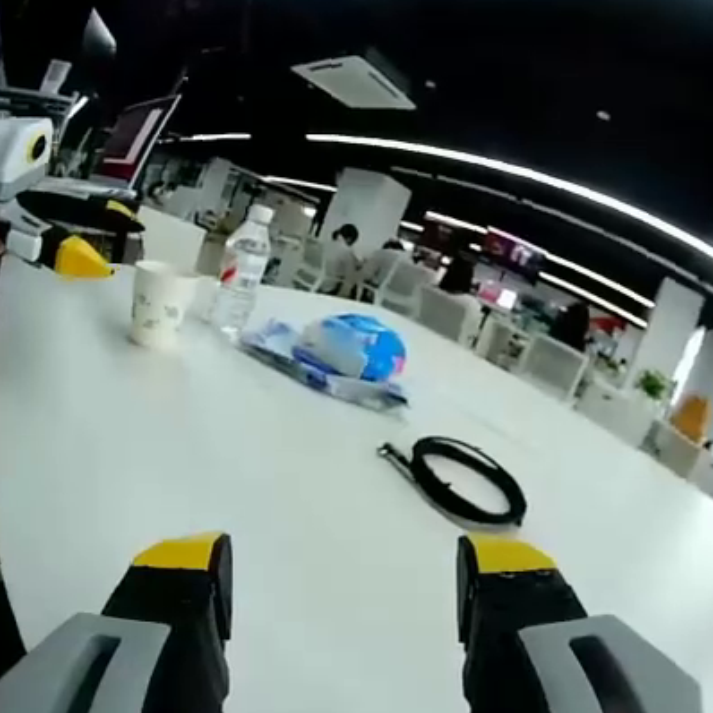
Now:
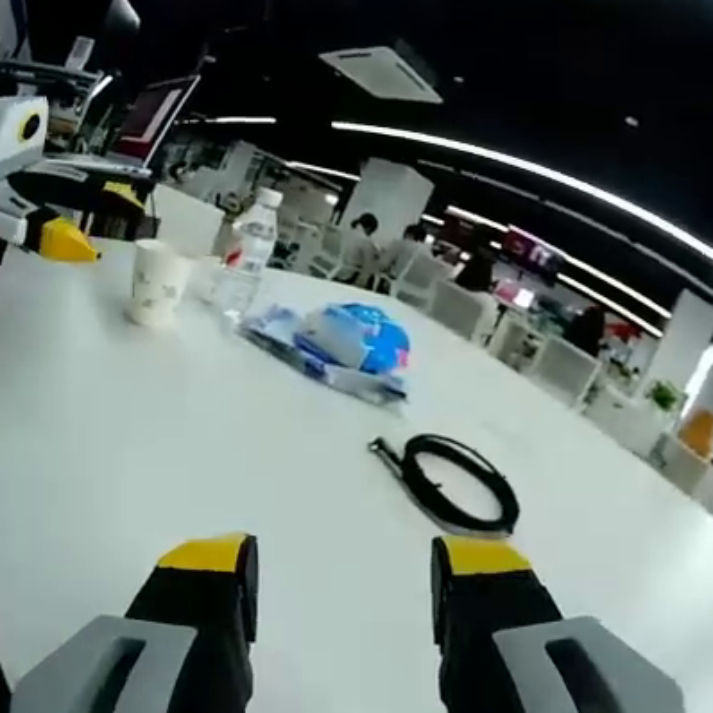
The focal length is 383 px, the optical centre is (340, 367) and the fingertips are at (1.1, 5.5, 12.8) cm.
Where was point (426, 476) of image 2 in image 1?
[436, 476]
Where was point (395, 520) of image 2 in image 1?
[408, 520]
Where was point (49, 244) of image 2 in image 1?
[63, 261]
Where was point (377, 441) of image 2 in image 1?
[385, 446]
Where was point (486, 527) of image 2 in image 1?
[496, 520]
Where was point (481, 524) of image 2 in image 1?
[491, 517]
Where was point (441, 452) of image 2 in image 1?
[447, 452]
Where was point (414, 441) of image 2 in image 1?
[420, 444]
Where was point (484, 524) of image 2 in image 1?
[494, 517]
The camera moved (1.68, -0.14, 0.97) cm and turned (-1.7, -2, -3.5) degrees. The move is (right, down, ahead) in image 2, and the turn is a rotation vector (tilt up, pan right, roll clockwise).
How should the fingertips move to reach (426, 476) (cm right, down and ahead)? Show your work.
In image 1: (436, 476)
Lens distortion: too large to triangulate
Depth by eye: about 33.5 cm
Right of the camera: about 7.9 cm
Down from the camera: about 10.0 cm
Offset = (right, down, depth) - fingertips = (7.9, 10.0, 33.5) - (1.1, 5.5, 12.8) = (6.8, 4.5, 20.7) cm
Between the fingers? no
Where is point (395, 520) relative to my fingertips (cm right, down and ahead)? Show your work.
In image 1: (408, 520)
Lens distortion: too large to triangulate
Depth by eye: about 26.1 cm
Right of the camera: about 4.0 cm
Down from the camera: about 11.1 cm
Offset = (right, down, depth) - fingertips = (4.0, 11.1, 26.1) - (1.1, 5.5, 12.8) = (2.9, 5.6, 13.3) cm
Between the fingers? no
